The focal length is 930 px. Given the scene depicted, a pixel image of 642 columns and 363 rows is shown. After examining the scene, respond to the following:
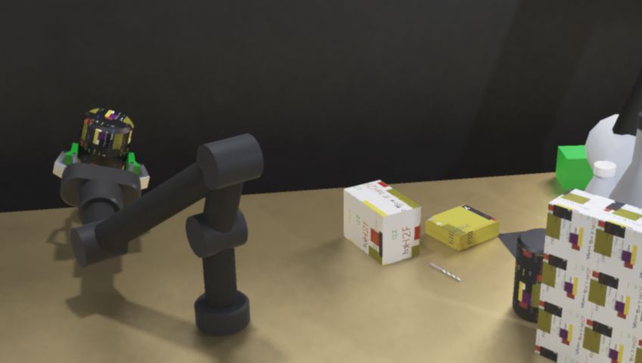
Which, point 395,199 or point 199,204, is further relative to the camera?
point 199,204

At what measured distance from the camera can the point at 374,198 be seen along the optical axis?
4.694ft

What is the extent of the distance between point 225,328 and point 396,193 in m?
0.368

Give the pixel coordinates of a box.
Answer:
(381,221)

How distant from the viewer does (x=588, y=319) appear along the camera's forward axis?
3.666 ft

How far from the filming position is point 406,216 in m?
1.397

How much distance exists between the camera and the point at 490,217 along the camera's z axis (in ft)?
4.889

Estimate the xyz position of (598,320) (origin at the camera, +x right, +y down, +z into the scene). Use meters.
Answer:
(0.331, 0.166, 1.108)

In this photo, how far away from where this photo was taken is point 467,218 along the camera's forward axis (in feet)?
4.877

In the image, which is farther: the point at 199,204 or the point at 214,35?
the point at 214,35

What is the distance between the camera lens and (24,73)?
1708 mm

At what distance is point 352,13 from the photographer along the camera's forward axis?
1748mm

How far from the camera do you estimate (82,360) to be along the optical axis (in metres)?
1.195

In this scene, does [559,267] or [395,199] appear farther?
[395,199]

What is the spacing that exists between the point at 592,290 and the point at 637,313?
0.189 feet

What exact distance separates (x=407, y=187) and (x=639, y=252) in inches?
26.06

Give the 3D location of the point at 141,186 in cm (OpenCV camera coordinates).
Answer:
(-28.3, 0.8, 146.2)

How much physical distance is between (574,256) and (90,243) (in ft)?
2.080
